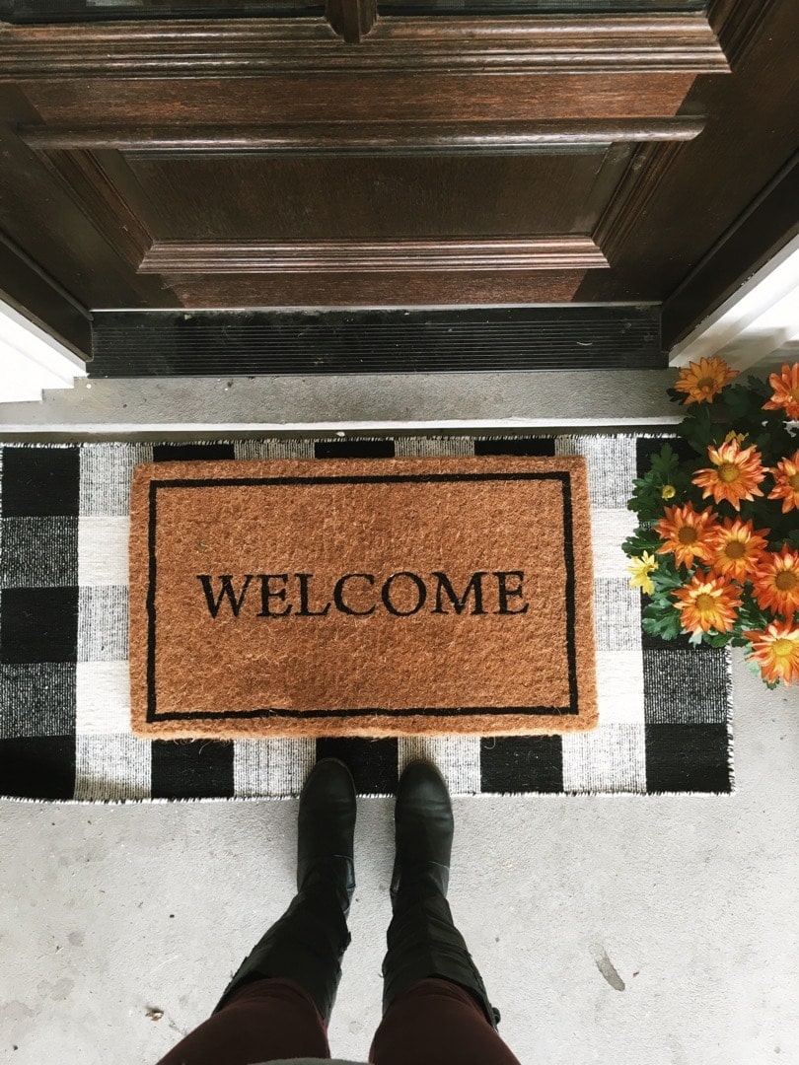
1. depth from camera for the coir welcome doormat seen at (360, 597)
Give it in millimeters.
Maybe 1387mm.
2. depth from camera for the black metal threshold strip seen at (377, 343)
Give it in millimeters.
Maybe 1399mm.
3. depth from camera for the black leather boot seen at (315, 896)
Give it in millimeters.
Maybe 1289mm.
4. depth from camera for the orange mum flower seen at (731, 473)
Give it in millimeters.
Maybe 1125mm.
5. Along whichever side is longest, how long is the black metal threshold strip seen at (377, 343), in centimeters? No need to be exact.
I'd say 89cm.
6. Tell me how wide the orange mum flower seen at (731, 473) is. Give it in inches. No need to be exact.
The orange mum flower seen at (731, 473): about 3in.
